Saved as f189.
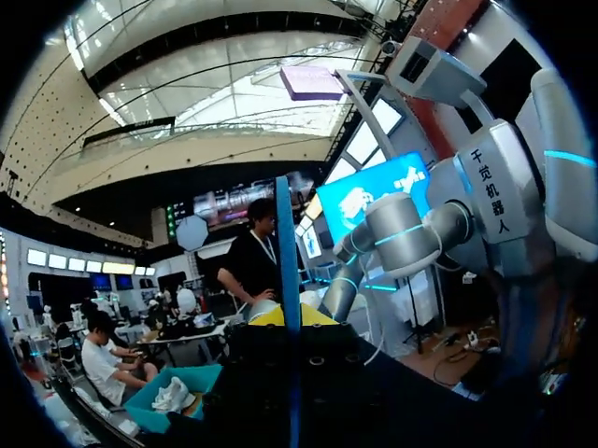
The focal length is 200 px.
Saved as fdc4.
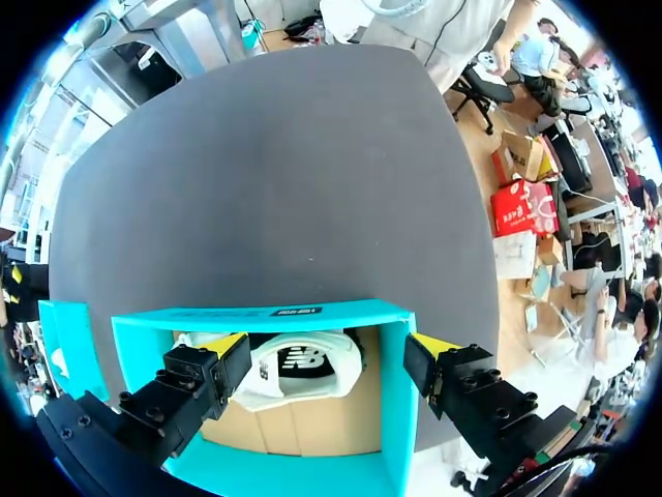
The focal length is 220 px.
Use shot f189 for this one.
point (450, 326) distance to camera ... 5 ft
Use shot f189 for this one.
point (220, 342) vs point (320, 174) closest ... point (220, 342)
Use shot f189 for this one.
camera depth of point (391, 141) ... 9 ft
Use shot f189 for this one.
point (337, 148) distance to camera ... 18 ft
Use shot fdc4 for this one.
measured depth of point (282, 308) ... 1 ft
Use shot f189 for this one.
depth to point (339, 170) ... 14 ft
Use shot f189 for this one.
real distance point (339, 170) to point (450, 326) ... 13 ft
